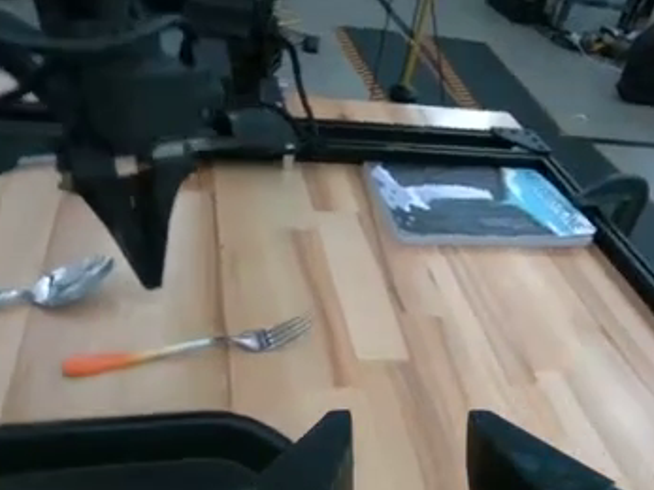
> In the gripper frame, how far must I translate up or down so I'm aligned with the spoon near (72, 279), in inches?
You'd move 2.8 inches down.
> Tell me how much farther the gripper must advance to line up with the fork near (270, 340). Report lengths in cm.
32.9 centimeters in the pointing direction.
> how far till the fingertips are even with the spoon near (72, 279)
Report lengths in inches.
Around 13.6 inches to go.
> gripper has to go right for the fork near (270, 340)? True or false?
false
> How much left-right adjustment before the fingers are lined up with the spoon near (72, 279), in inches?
Close to 9.0 inches to the left.
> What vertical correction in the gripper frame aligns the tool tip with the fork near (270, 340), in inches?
Go 4.5 inches down.
